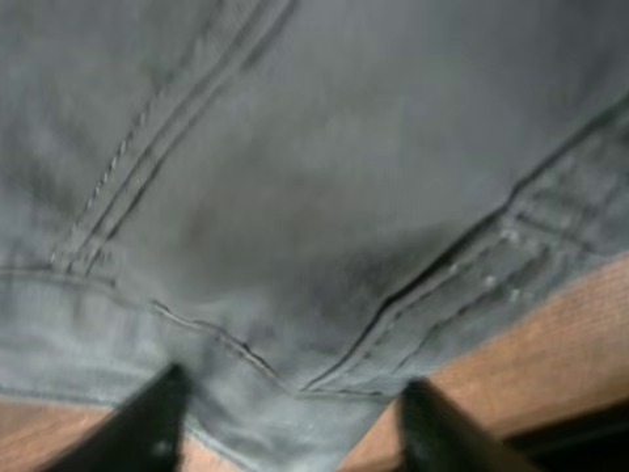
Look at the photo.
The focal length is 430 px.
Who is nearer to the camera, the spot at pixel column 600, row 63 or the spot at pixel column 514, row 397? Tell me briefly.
The spot at pixel column 600, row 63, it seems.
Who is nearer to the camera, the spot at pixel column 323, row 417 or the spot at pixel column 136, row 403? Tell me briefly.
The spot at pixel column 136, row 403, it seems.
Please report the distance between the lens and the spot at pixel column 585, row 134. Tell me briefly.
About 7.8cm from the camera.
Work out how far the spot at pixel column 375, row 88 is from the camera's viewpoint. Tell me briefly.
Roughly 6.9cm from the viewpoint.
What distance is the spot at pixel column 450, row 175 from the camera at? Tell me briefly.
8.0cm from the camera.
